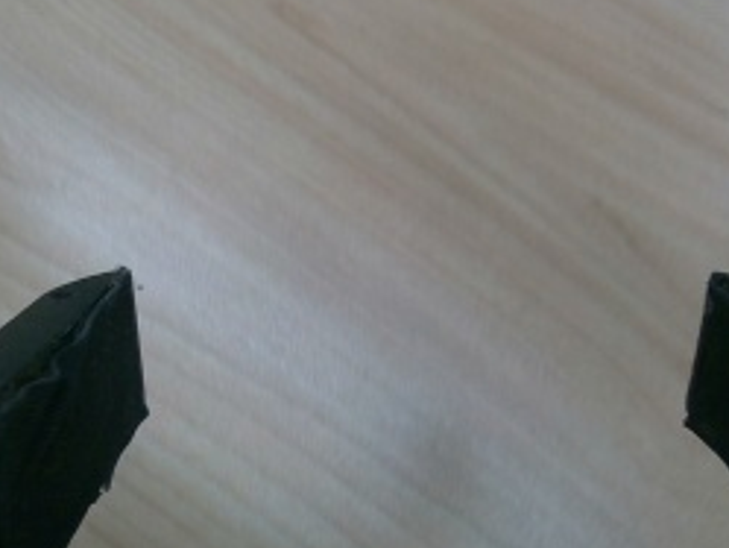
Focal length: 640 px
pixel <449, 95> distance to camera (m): 0.20
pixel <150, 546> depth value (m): 0.15
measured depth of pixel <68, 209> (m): 0.17
